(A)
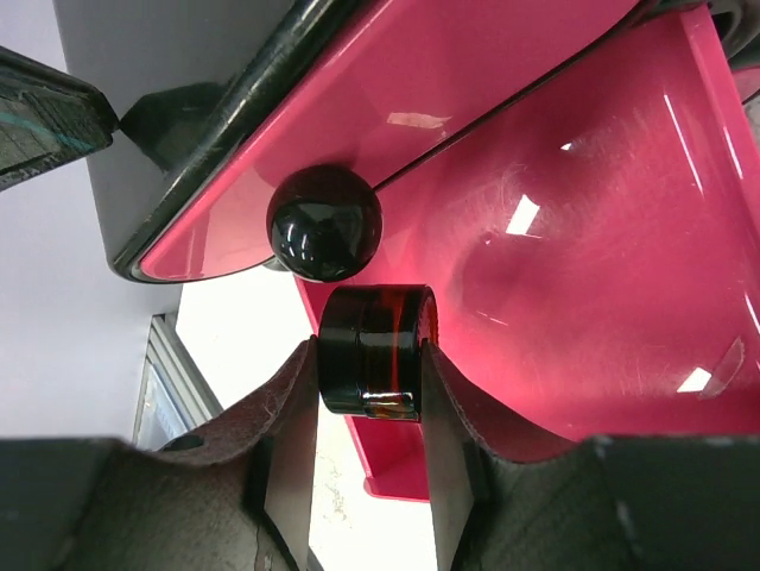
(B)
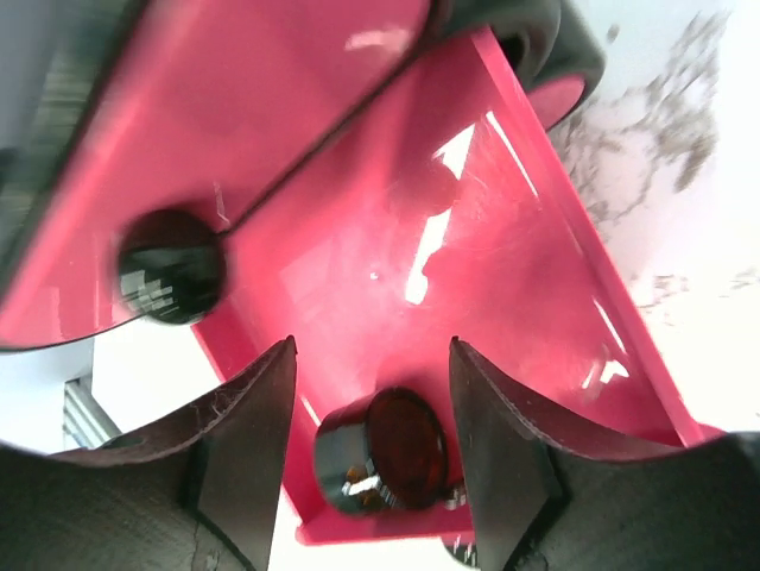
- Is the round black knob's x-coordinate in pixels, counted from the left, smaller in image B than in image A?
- yes
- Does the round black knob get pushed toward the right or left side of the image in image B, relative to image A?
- left
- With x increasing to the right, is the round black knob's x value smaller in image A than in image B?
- no
